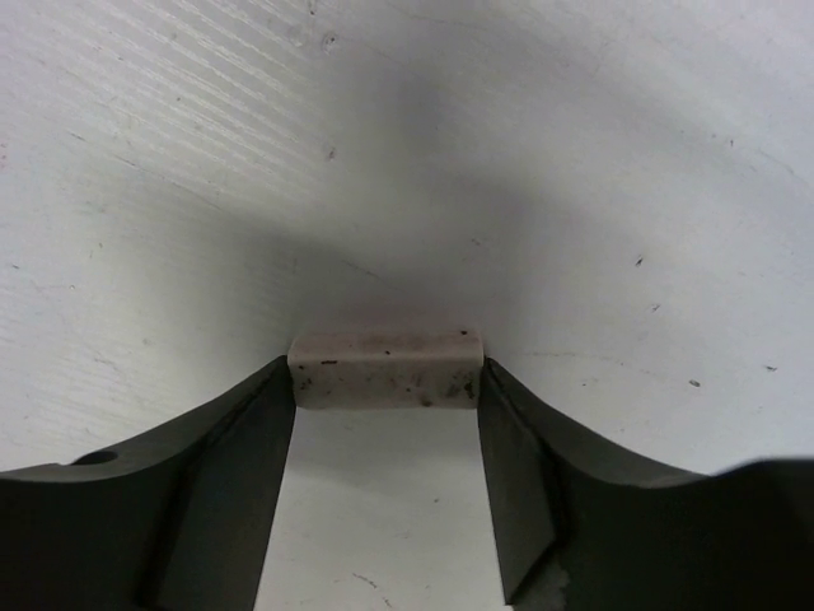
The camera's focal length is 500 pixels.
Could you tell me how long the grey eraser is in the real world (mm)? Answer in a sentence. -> Physically, the grey eraser is about 51 mm in length.
